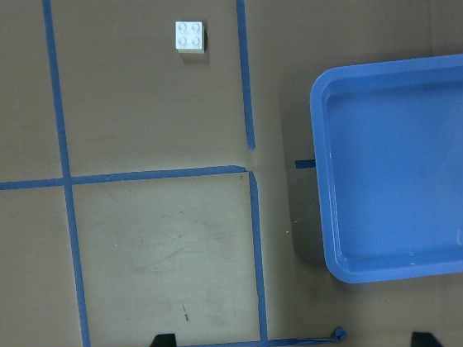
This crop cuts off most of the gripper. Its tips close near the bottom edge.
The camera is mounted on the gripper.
> Vertically, in the gripper's view, how far is the tray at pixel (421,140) from the jaws' center line?
Should be 9.9 cm up.
> Going 20 cm along the direction the fingers point: short of the tray still?
yes
> how far sideways is the tray from the tool tip
About 18.8 cm right.
